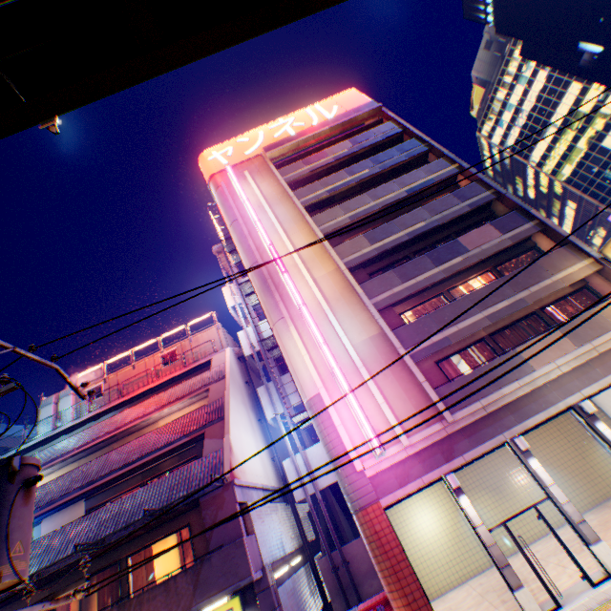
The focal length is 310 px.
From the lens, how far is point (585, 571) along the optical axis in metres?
10.3

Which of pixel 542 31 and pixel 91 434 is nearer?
pixel 91 434

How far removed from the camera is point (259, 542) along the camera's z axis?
11430mm

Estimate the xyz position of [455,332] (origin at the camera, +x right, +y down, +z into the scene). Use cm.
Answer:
(677, 123, 1376)

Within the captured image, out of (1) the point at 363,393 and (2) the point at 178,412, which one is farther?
(2) the point at 178,412

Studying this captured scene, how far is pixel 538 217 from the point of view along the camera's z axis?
16.1 metres

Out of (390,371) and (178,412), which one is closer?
(390,371)

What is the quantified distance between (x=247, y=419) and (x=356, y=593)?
9.22 metres

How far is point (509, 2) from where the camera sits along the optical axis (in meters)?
47.5

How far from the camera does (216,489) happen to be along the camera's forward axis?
11625mm

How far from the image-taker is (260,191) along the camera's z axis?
22.4 metres

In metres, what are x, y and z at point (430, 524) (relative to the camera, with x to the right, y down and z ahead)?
(6.65, 11.70, 16.31)

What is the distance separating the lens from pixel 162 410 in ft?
59.4

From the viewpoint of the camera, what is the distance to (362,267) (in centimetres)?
1834

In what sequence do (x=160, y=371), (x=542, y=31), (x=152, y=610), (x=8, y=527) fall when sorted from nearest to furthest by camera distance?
1. (x=8, y=527)
2. (x=152, y=610)
3. (x=160, y=371)
4. (x=542, y=31)

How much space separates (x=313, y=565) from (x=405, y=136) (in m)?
28.3

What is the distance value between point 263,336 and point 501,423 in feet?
44.5

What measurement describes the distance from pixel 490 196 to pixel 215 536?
21281 millimetres

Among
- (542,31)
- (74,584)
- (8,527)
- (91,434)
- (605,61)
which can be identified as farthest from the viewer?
(542,31)

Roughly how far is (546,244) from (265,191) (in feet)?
58.0

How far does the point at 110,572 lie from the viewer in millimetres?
12180

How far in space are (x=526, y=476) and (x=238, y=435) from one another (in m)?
15.7

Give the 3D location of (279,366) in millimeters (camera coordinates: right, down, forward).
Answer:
(-2075, 4790, 24141)
